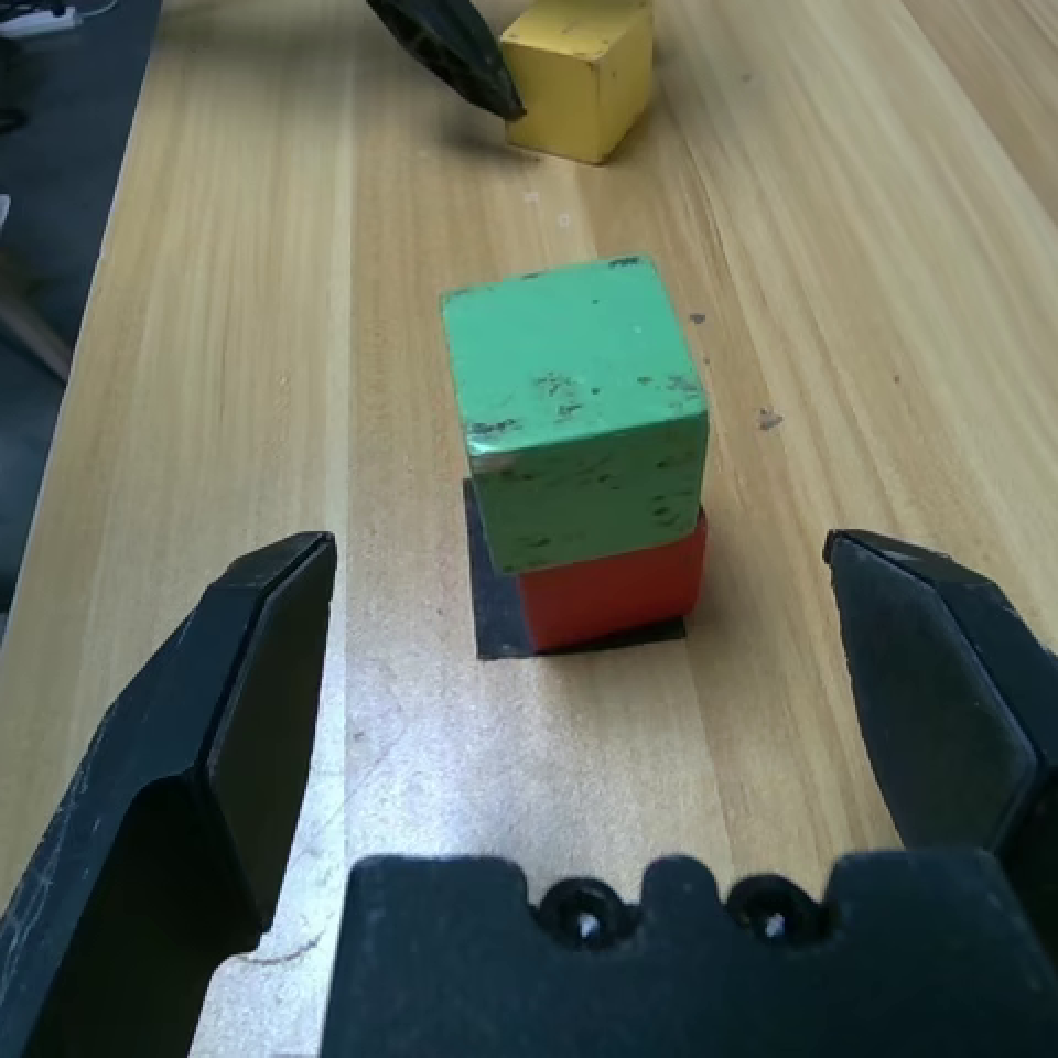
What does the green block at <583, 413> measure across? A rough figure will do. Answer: Around 4 centimetres across.
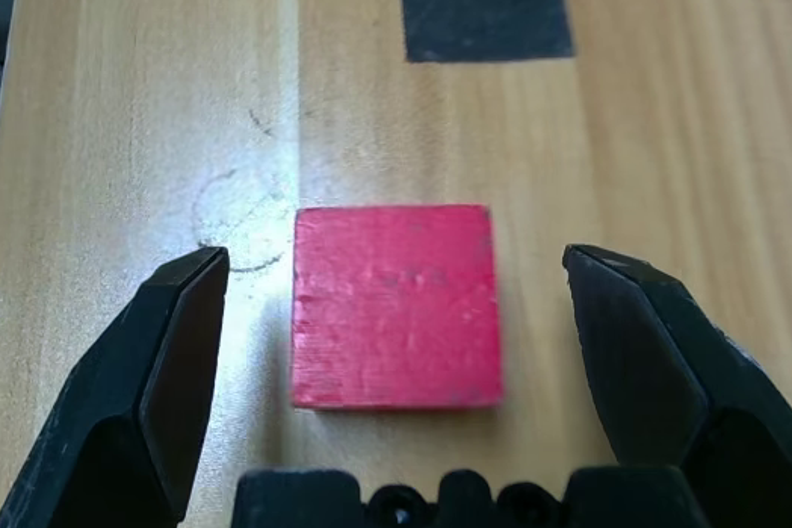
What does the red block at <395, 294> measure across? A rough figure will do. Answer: Around 4 centimetres across.
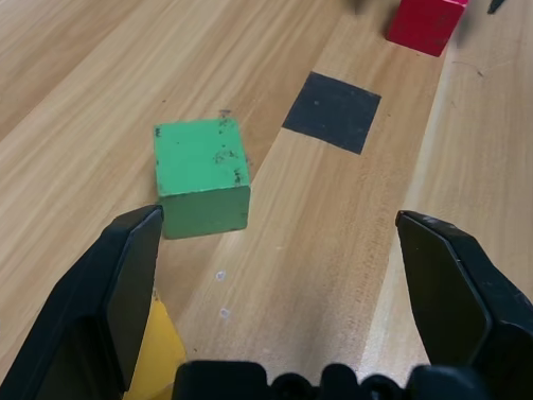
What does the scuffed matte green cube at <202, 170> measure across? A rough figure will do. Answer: Around 4 centimetres across.
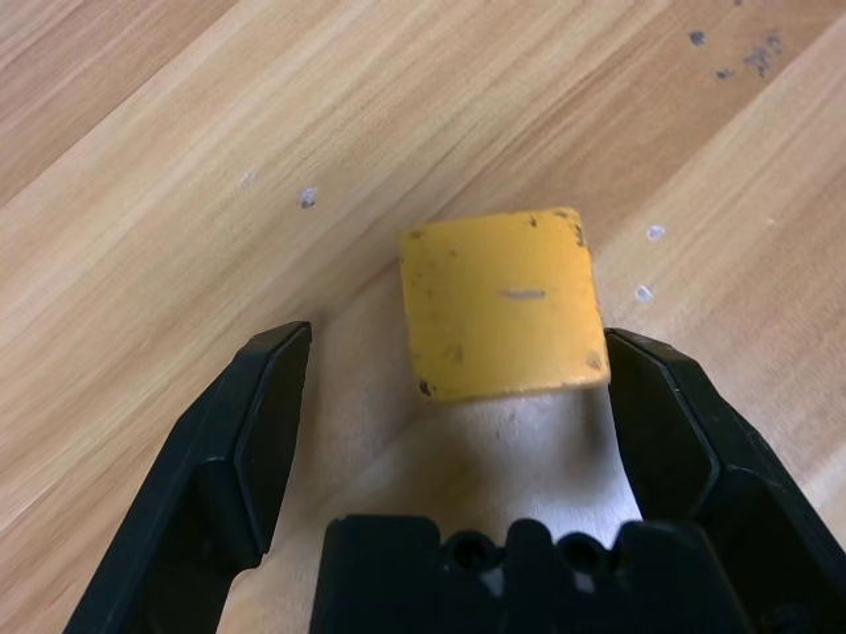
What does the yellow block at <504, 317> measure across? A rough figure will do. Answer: Around 4 centimetres across.
